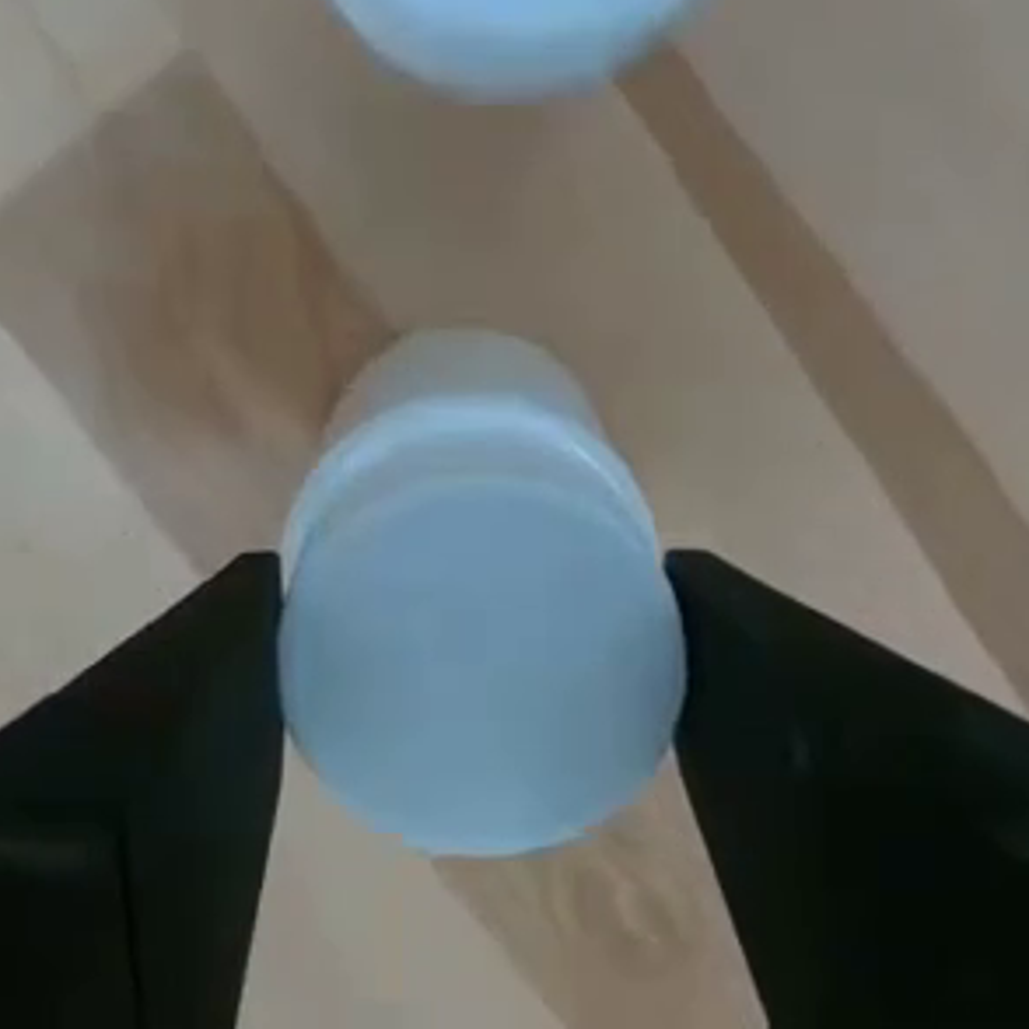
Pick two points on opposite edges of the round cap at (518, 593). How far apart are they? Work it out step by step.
Real span ≈ 3.3 cm
Edge pixels: (281, 593), (673, 593)
Apparent span = 673 - 281 = 392 px
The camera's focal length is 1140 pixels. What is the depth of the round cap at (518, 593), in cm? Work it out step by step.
Depth = focal length · real span / apparent span = 1140 · 3.3 / 392 = 9.6 cm
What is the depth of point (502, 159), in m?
0.157
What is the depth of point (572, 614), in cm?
9.6
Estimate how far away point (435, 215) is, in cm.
15.9
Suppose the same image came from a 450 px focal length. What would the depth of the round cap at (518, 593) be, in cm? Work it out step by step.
Depth = focal length · real span / apparent span = 450 · 3.3 / 392 = 3.8 cm
